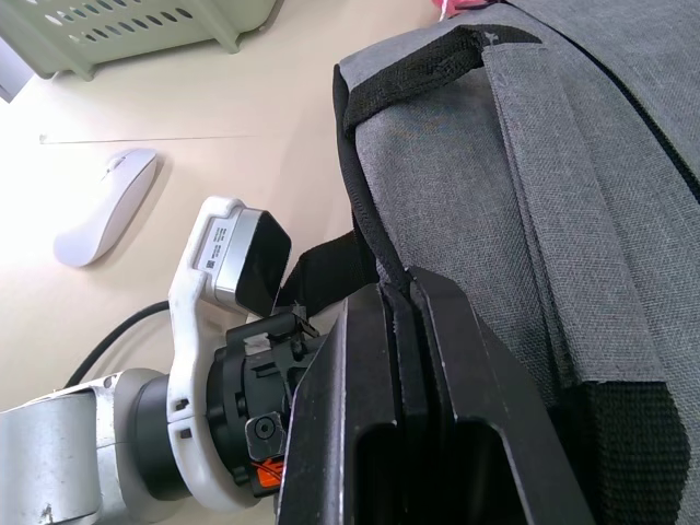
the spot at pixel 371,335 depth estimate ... 6.8 cm.
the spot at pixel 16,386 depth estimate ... 27.6 cm.
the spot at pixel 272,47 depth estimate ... 39.3 cm.
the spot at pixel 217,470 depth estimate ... 14.2 cm.
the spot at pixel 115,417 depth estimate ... 14.9 cm.
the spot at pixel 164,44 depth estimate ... 43.5 cm.
